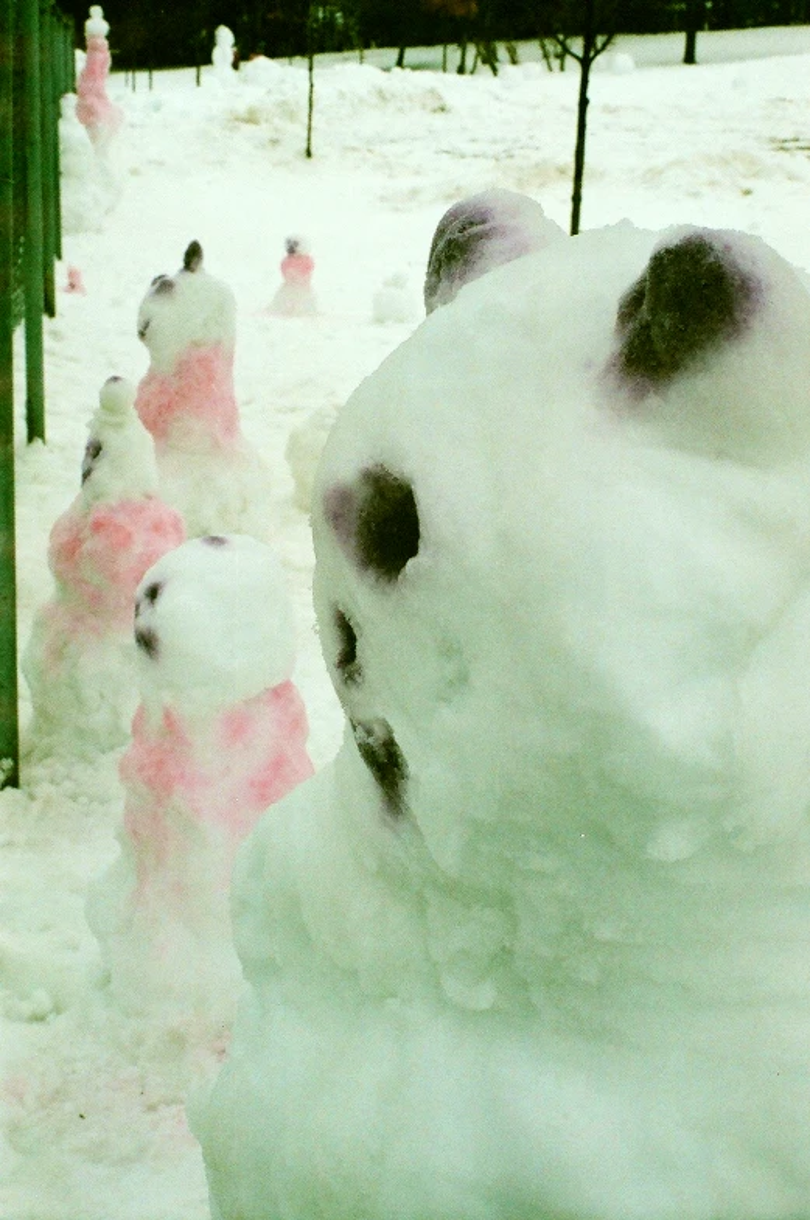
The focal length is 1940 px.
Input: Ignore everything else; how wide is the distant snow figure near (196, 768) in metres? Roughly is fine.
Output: 0.4 m
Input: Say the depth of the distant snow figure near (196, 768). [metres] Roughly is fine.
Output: 4.7 m
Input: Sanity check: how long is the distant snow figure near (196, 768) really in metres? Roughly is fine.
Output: 1.2 m
